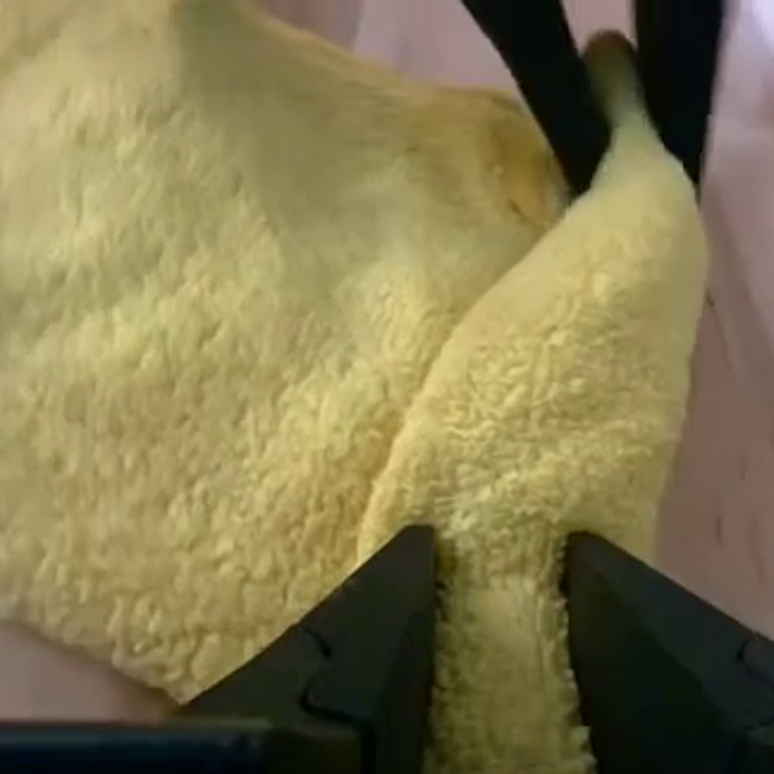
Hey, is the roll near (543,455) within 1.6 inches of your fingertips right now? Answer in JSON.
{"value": true}
